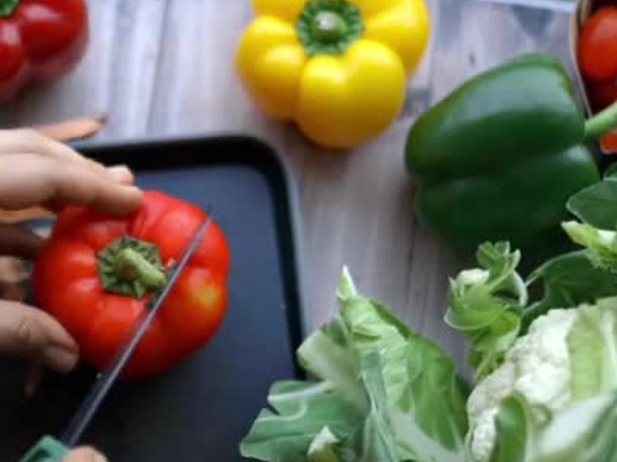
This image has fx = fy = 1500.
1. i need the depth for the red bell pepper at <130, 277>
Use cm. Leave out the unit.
61.2
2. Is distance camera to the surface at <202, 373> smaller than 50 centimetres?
No.
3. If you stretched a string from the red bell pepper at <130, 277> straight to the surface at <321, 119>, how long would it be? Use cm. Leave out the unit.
13.2
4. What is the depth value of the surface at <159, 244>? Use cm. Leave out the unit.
62.3
